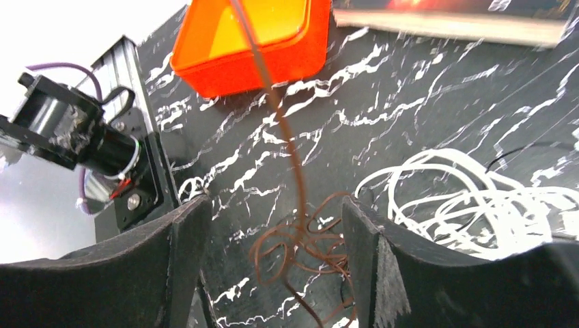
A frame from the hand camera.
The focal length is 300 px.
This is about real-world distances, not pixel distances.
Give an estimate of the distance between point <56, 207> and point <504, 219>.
575 mm

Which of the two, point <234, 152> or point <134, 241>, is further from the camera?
point <234, 152>

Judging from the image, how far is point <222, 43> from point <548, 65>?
381 mm

